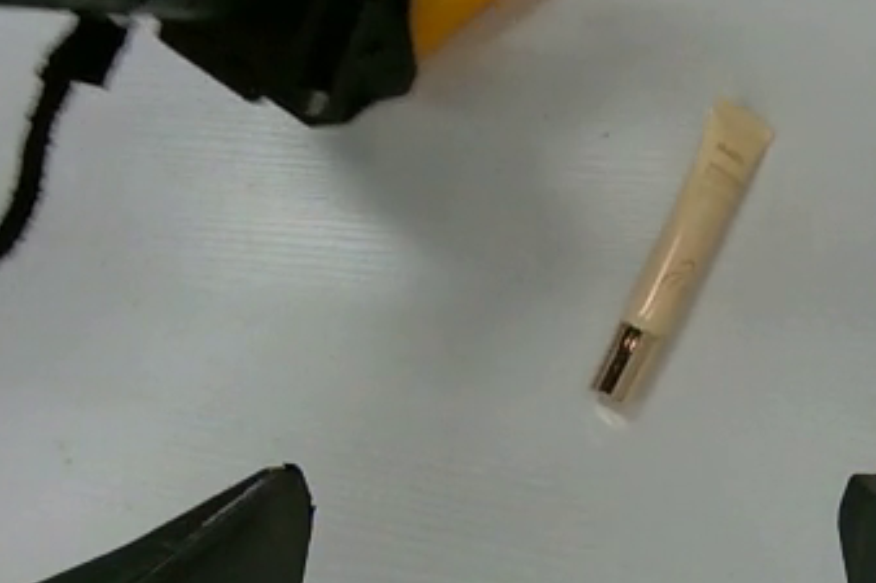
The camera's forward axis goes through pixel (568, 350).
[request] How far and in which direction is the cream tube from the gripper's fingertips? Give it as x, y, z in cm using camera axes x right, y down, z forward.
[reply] (6.5, -10.4, 24.5)
